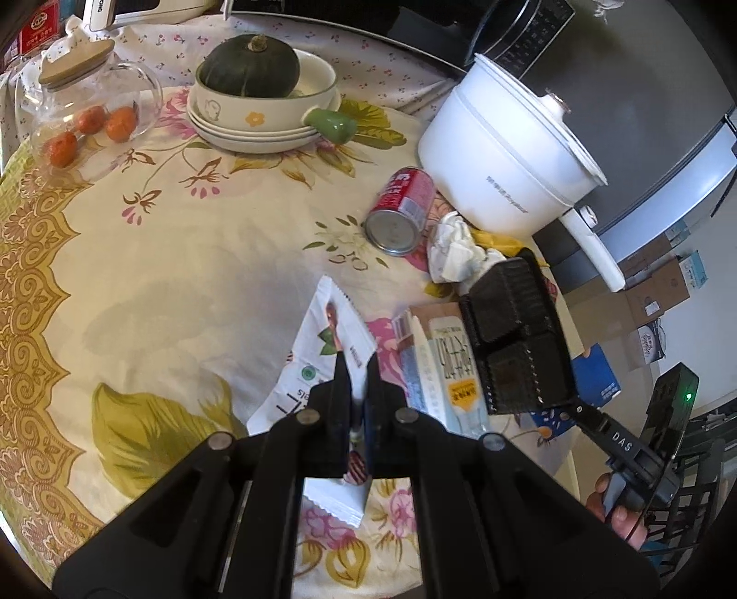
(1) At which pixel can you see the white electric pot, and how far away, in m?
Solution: x=507, y=152, 0.233 m
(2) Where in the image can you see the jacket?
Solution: I can't find the jacket in this picture.
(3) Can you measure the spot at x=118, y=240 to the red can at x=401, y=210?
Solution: About 0.238 m
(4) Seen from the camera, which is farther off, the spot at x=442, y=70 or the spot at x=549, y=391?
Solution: The spot at x=442, y=70
